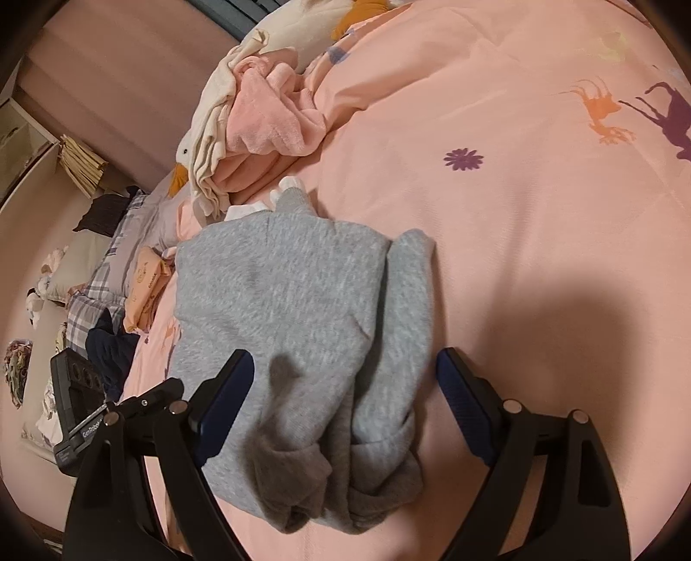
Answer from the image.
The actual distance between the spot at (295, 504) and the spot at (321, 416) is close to 3.7 cm.
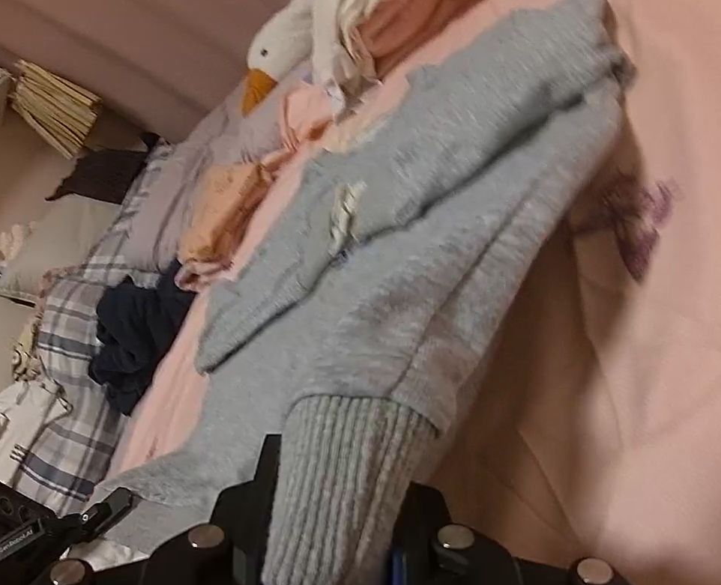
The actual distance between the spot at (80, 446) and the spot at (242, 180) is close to 59.1 cm.
